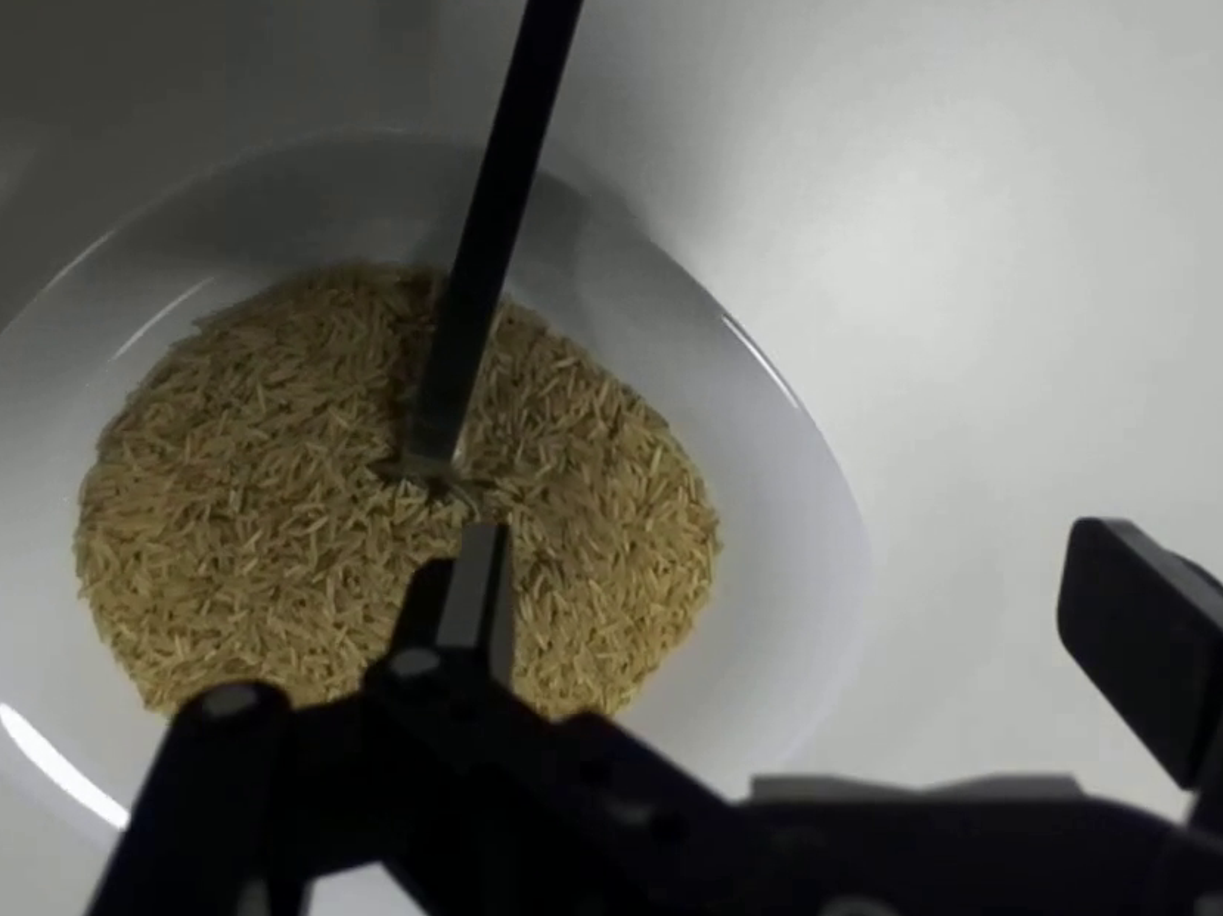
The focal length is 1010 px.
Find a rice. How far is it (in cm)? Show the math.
Position in the image: (253, 547)
Endpoints: (82, 487), (706, 492)
Apparent size = sqrt((706 - 82)**2 + (492 - 487)**2) = 624 px
True size ~ 15.1 cm
Distance = focal length * true size / apparent size = 1010 * 15.1 / 624 = 24.4 cm
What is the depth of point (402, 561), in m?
0.253
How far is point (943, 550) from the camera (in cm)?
29.5
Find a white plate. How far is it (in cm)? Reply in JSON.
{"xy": [331, 201], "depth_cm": 20.9}
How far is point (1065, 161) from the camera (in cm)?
25.0
